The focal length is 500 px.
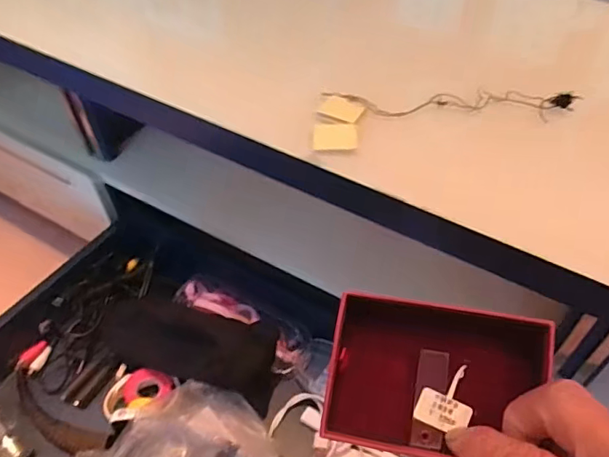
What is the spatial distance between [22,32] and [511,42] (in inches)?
30.82

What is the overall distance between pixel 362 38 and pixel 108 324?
1.663ft

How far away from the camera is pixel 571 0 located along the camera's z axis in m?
0.562

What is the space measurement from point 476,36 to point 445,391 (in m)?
0.545

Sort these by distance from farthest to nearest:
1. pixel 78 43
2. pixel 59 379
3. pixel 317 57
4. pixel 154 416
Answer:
pixel 78 43 > pixel 317 57 > pixel 59 379 > pixel 154 416

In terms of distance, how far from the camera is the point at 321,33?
0.751 metres

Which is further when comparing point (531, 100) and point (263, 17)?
point (263, 17)

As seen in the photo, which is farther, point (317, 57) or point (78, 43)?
point (78, 43)

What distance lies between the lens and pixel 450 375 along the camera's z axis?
236 mm

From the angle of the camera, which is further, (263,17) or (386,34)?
(263,17)

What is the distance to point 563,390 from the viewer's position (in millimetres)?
186

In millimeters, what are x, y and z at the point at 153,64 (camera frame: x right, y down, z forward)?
(-274, -300, 953)

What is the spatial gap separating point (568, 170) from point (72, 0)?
0.818m

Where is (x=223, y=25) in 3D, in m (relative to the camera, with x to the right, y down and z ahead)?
(-0.127, -0.322, 0.822)

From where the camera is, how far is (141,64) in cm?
95.4

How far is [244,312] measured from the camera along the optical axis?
593mm

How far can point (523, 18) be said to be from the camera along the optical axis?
60.2cm

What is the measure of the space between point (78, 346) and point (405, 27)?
0.575 meters

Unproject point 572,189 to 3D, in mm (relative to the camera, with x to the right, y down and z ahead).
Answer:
(325, -47, 586)

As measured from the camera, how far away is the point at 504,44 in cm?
62.9

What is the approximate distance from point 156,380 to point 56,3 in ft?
2.195

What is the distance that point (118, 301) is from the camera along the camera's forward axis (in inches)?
24.38

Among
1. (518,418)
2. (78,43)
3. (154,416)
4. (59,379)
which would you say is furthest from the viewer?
(78,43)
